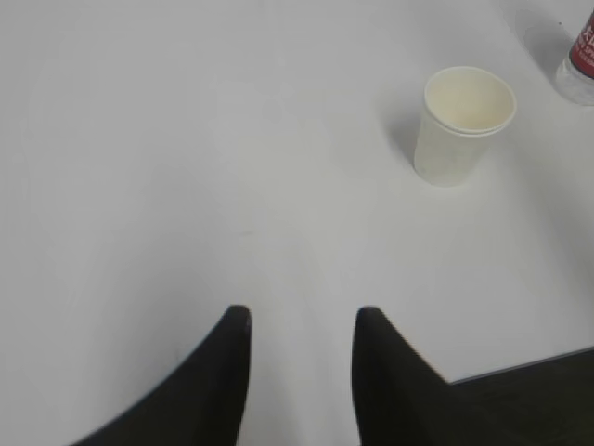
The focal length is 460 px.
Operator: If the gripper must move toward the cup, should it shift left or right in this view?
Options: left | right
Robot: right
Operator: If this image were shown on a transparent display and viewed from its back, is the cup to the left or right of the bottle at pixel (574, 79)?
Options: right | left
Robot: right
